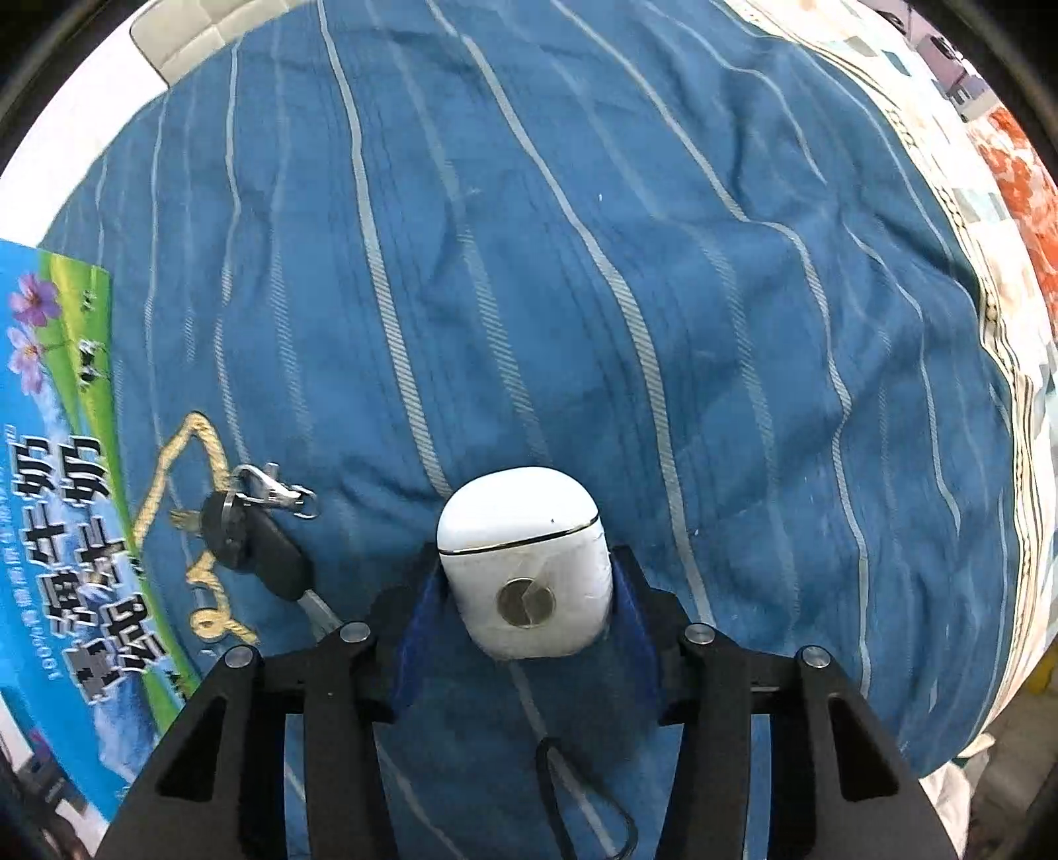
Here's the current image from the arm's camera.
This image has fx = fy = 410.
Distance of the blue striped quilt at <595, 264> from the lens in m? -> 0.124
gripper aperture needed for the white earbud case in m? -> 0.044
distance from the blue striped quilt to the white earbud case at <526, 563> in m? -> 0.096
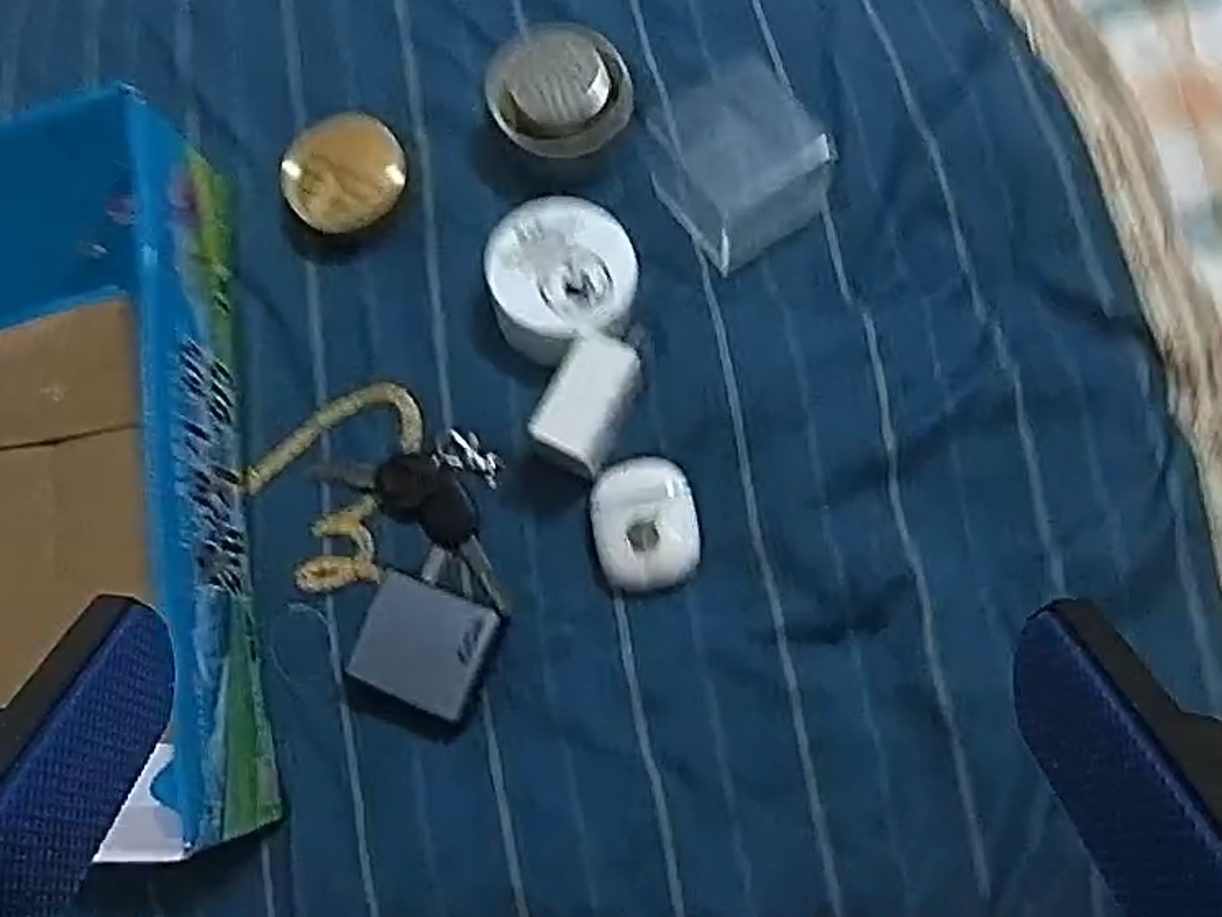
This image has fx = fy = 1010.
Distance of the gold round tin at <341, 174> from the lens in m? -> 0.524
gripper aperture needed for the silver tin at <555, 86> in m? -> 0.076
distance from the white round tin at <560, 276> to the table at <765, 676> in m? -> 0.206
